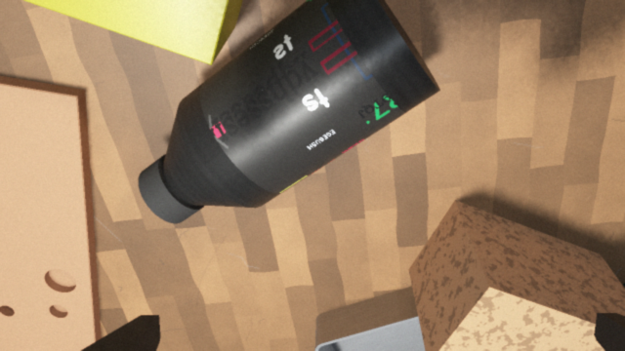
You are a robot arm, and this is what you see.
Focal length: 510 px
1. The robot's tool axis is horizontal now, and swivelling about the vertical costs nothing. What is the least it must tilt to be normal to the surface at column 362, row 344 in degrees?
90
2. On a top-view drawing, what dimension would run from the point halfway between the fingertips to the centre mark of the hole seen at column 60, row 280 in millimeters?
196
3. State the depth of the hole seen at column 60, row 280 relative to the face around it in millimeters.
5
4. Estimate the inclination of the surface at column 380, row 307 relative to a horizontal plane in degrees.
90
